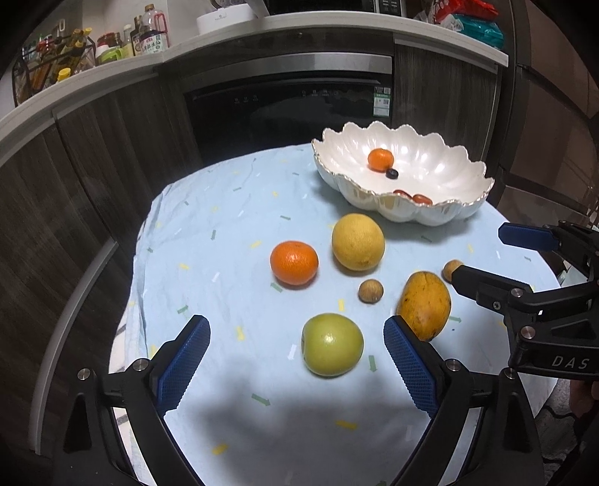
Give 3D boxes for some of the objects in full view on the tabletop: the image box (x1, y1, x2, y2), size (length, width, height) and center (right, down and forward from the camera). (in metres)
green apple: [301, 313, 364, 377], [0.041, 0.040, 0.044], [0.024, 0.079, 0.156] m
yellow lemon: [332, 213, 385, 271], [0.049, 0.042, 0.049], [0.057, 0.006, 0.224] m

